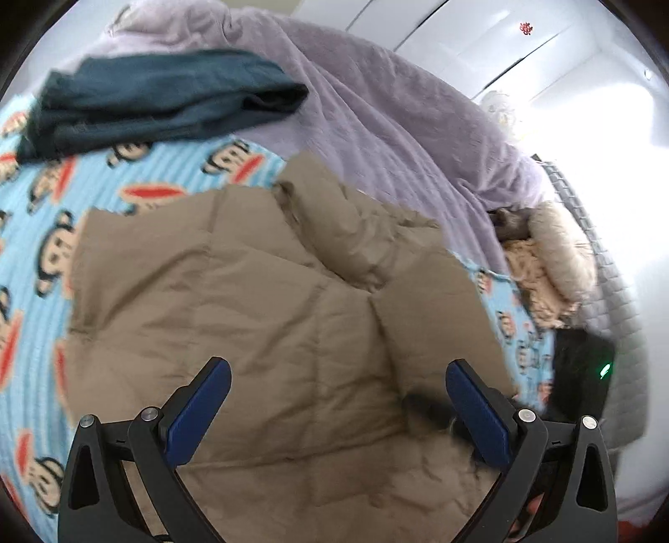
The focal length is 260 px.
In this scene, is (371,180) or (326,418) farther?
(371,180)

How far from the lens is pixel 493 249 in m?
0.572

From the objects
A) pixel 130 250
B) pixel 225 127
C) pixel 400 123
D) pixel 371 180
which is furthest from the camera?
pixel 400 123

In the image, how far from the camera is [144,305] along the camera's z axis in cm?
13.3

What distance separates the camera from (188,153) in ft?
0.777

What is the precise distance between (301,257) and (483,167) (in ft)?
2.264

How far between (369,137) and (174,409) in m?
0.534

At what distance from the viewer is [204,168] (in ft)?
0.796

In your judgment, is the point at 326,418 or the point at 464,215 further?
the point at 464,215

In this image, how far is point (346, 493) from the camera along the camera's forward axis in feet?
0.546

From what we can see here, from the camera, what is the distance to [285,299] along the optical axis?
7.63 inches

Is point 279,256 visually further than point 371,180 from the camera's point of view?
No

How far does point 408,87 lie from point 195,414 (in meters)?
0.781

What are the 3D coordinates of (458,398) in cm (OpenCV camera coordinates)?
(5.0, 4.6, 9.0)

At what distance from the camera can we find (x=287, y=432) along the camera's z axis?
0.527 feet

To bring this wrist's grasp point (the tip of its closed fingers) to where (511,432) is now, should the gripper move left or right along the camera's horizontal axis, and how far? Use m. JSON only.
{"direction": "right", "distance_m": 0.052}

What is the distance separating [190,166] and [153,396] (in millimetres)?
236

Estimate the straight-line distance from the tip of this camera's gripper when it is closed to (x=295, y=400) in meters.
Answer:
0.069

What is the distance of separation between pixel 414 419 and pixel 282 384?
4.91 inches

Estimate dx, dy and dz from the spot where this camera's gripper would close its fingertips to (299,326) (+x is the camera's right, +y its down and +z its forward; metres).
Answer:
(-0.028, -0.004, 0.062)

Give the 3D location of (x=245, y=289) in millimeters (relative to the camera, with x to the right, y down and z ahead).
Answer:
(-65, 3, 177)

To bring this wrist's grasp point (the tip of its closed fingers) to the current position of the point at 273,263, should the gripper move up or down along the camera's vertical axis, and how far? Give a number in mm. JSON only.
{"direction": "up", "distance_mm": 52}

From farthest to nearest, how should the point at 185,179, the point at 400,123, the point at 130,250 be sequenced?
the point at 400,123 > the point at 185,179 > the point at 130,250

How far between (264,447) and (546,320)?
811mm

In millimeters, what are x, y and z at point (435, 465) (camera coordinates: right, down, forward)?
(112, 204, 225)

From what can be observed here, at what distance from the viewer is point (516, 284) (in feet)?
2.059

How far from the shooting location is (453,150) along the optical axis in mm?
601
